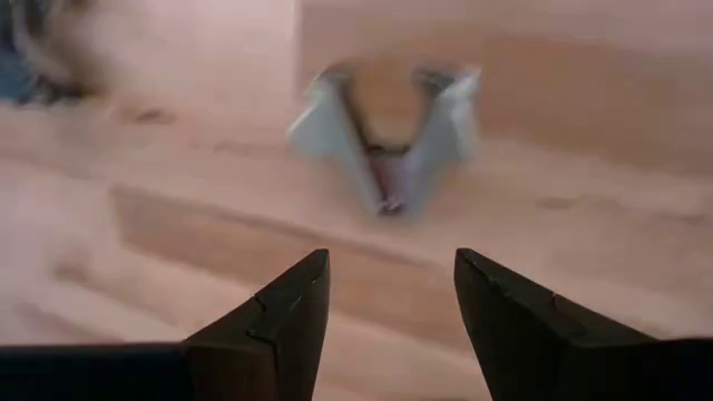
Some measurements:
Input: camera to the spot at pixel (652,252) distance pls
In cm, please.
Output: 12.1cm.
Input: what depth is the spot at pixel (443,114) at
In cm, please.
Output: 11.2cm.
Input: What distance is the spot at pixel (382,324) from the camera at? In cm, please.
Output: 17.5cm.
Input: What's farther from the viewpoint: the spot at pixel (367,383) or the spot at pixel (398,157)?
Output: The spot at pixel (367,383).
